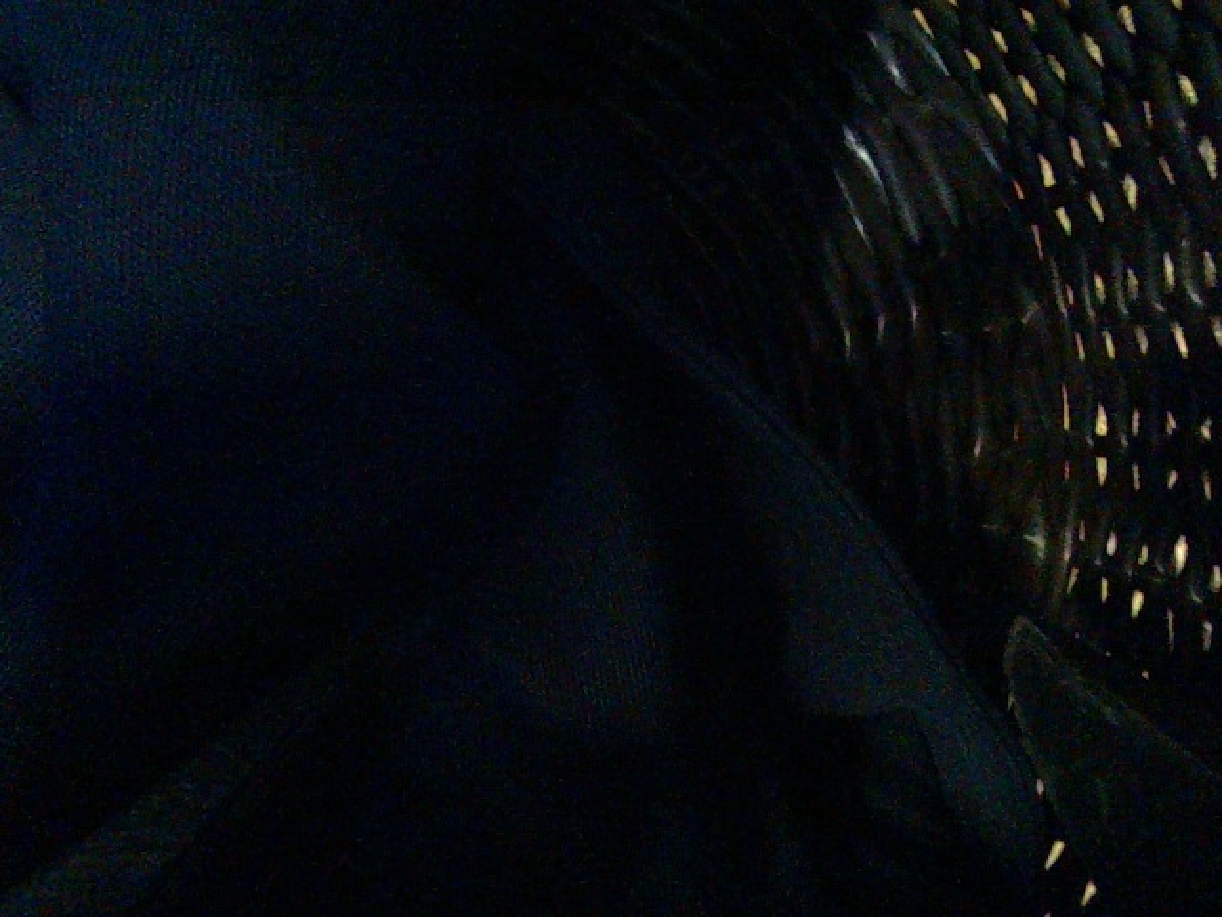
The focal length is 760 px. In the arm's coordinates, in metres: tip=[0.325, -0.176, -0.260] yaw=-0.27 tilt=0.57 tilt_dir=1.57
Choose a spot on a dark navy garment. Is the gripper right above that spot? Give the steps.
Dark navy garment: at (430, 591)
Spot straight below the gripper: (673, 631)
Offset right in the image ≈ -0.032 m
Offset up in the image ≈ 0.006 m
Image right, in the arm's axes = (cos(yaw), sin(yaw)) = (cos(-0.27), sin(-0.27)) = (0.964, -0.267)
Image up, in the arm's axes = (-sin(yaw), cos(yaw)) = (0.267, 0.964)
Move = offset right × image right + offset up × image up = -0.032 × (0.964, -0.267) + 0.006 × (0.267, 0.964) = (-0.029, 0.014) m
Target = tip + move = (0.325, -0.176) + (-0.029, 0.014) = (0.296, -0.162) m
Distance to move = √((-0.029)² + 0.014²) = 0.032 m
Lined up (within 0.02 m)? 0.032 ≥ 0.02, so no
